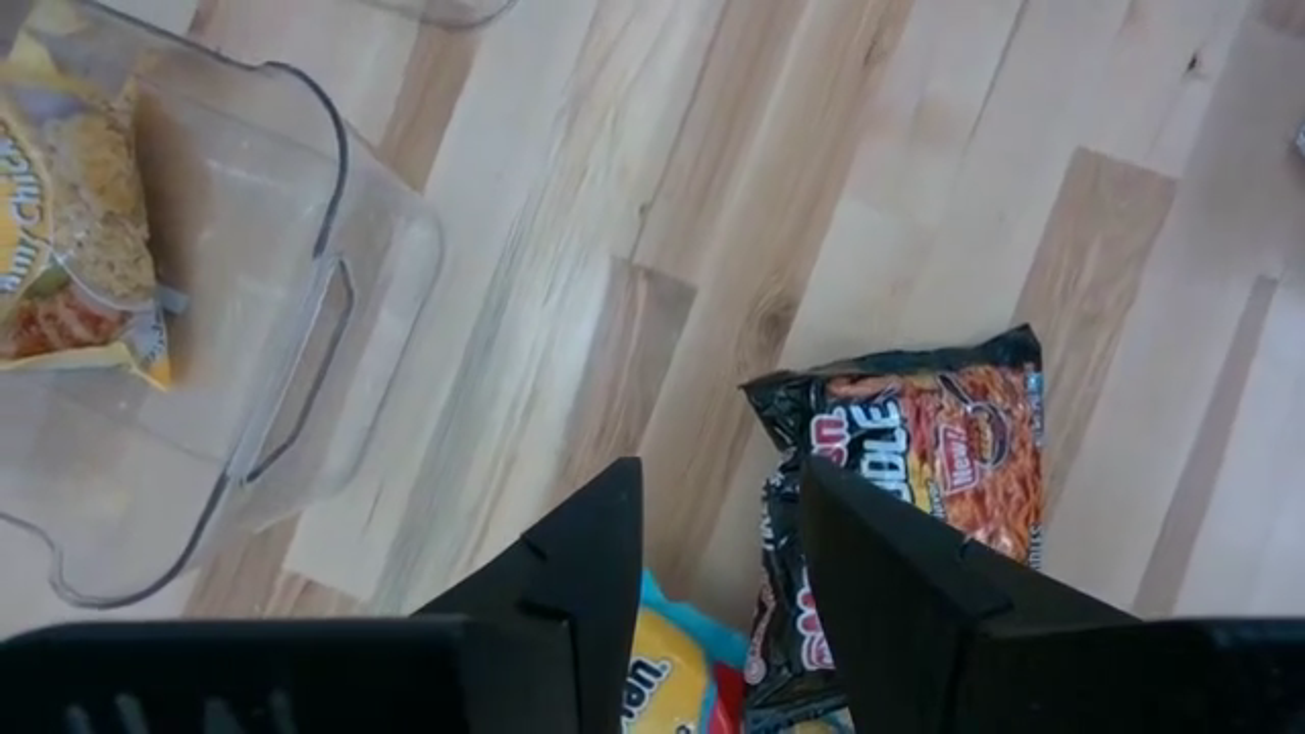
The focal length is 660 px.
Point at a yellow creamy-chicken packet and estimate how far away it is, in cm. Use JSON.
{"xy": [78, 304], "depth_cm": 25.3}
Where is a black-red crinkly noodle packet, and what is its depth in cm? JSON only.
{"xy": [922, 418], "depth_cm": 24.7}
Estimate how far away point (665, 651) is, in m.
0.246
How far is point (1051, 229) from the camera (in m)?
0.283
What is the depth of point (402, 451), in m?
0.292
